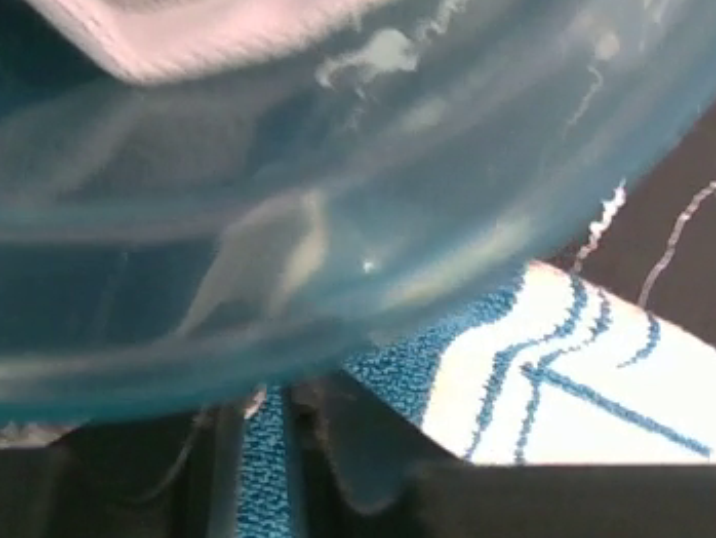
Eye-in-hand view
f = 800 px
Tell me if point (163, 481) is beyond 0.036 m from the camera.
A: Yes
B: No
A
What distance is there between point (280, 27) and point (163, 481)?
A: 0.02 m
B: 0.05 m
B
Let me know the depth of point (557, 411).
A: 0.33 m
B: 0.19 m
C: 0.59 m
B
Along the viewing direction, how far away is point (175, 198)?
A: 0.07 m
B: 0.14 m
B
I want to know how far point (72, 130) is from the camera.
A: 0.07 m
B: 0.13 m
B
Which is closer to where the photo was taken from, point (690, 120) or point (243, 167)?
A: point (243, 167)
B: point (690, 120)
A
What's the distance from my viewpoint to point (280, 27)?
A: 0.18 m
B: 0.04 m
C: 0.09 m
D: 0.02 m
C
